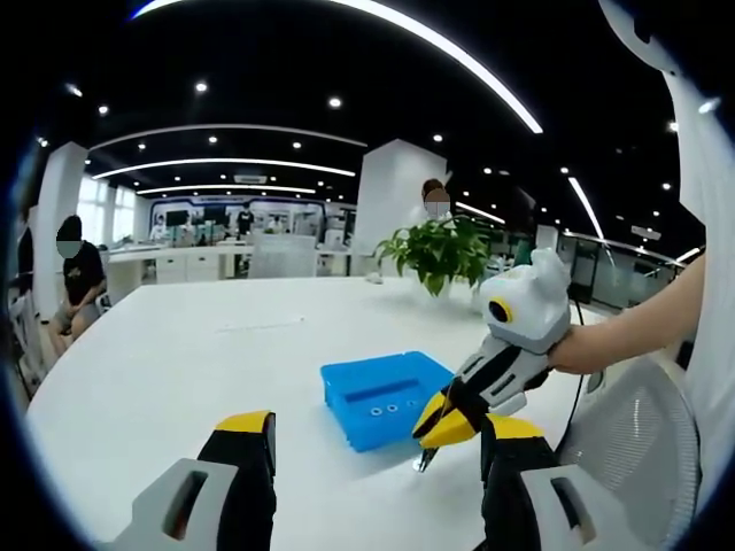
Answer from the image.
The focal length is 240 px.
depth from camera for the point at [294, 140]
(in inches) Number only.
127.1
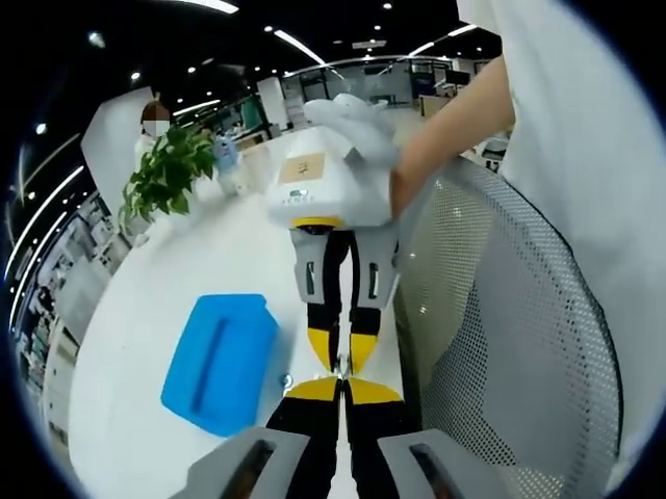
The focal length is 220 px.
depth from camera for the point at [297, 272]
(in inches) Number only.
7.0
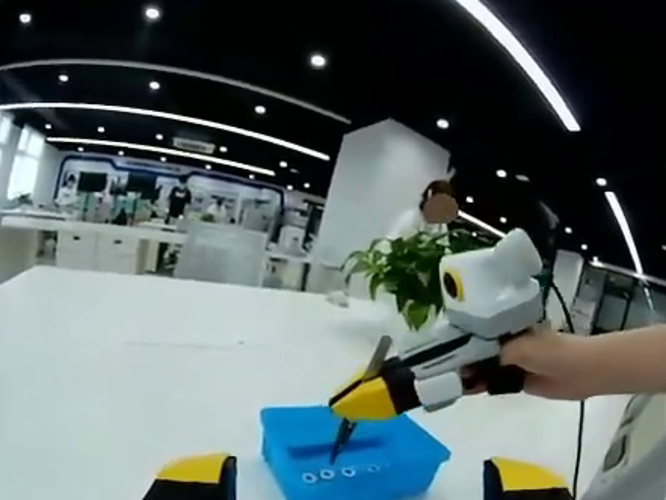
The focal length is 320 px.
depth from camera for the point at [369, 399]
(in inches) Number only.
8.1
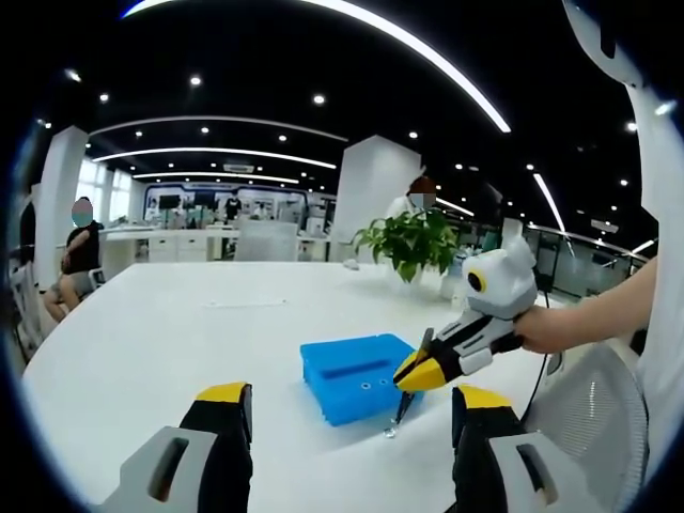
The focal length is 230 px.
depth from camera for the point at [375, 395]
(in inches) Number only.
9.3
